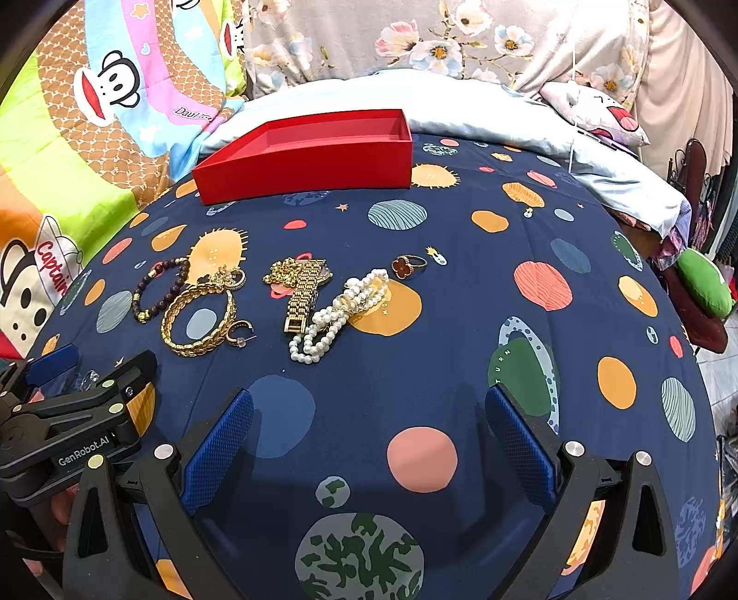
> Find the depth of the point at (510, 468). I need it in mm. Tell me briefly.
The depth of the point at (510, 468) is 100 mm.
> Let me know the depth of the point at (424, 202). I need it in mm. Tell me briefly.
The range from the camera to the point at (424, 202) is 246 mm.
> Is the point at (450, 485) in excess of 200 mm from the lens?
nope
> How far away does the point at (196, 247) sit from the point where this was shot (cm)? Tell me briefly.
The camera is separated from the point at (196, 247) by 21.4 cm.
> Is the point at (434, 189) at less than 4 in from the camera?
nope
